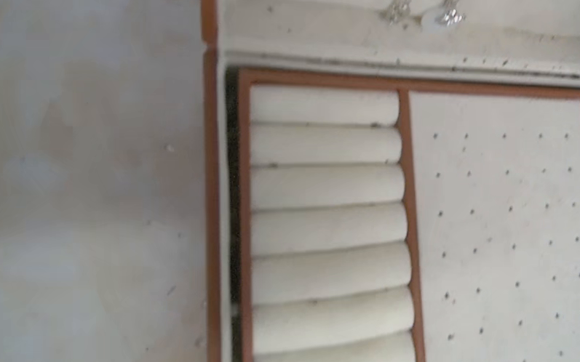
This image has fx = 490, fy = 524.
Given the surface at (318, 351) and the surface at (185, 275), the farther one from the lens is the surface at (185, 275).
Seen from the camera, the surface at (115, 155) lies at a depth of 22.0 cm.
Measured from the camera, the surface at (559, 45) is 19.3 cm away.
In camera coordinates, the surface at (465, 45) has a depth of 18.5 cm.
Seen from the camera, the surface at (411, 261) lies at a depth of 17.3 cm.
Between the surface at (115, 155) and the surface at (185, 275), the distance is 5.4 cm.
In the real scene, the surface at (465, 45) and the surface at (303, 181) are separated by 8.5 cm, point to point.
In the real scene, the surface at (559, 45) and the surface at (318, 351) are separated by 15.6 cm, point to point.
